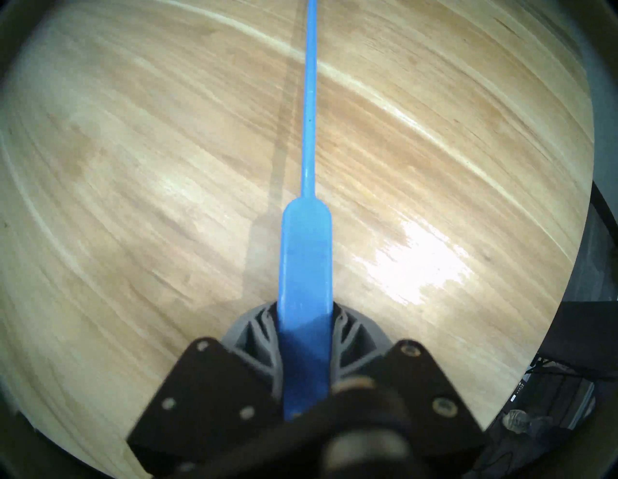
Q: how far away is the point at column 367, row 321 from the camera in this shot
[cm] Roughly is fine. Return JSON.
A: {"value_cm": 10}
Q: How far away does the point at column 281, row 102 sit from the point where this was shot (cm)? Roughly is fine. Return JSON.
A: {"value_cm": 14}
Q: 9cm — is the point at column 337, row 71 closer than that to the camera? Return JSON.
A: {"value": false}
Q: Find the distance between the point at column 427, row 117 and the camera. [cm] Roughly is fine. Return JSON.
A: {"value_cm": 14}
